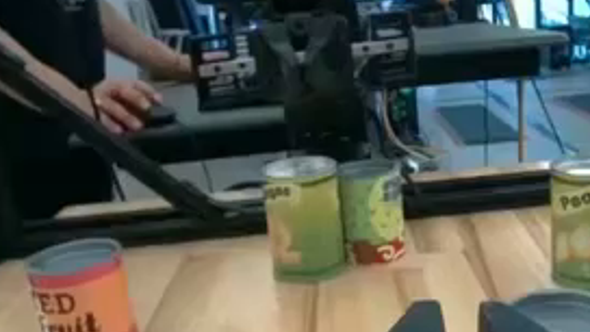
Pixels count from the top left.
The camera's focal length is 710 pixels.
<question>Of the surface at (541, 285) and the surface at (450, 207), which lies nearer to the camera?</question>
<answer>the surface at (541, 285)</answer>
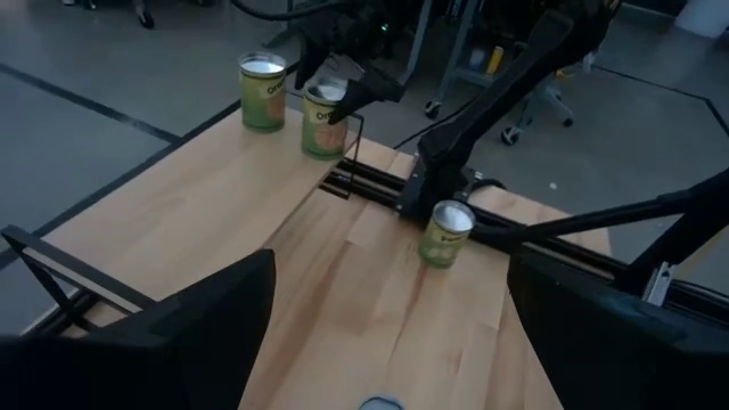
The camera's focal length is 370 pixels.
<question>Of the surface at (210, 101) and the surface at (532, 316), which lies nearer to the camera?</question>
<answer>the surface at (532, 316)</answer>
